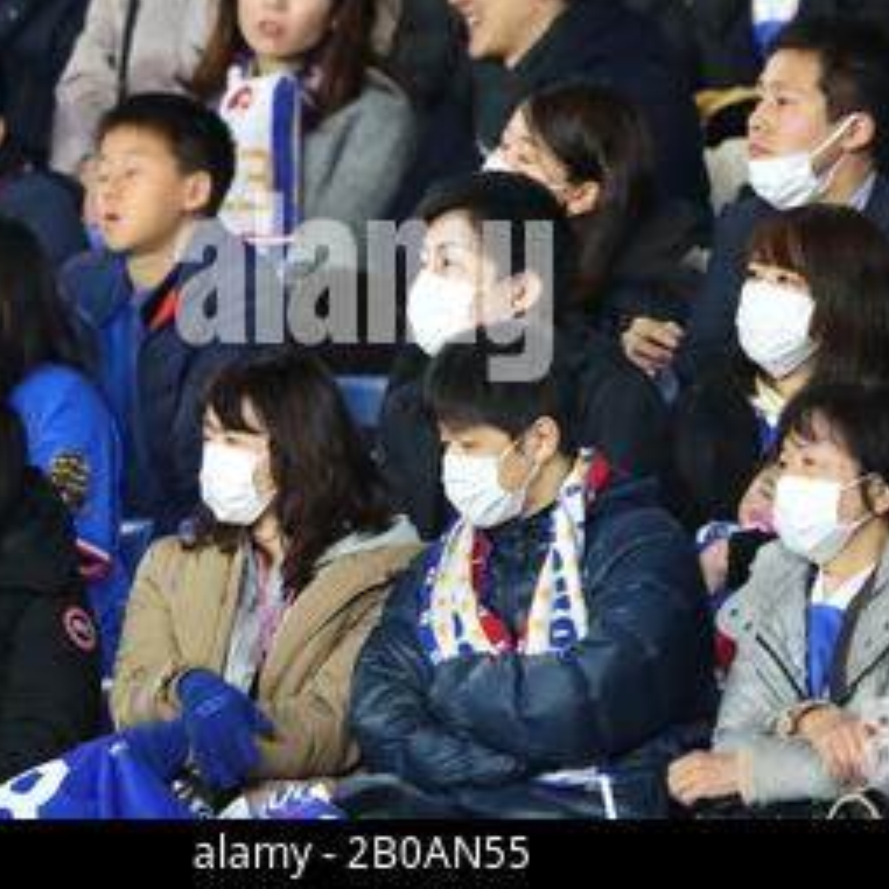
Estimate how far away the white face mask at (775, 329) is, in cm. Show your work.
Edges: (774, 282), (774, 379)
Actual size: about 17.0 cm
Size in the image = 379 - 282 = 97 px
Focal length: about 8900 px
Distance = focal length * actual size / size in the image = 8900 * 17.0 / 97 = 1559.8 cm
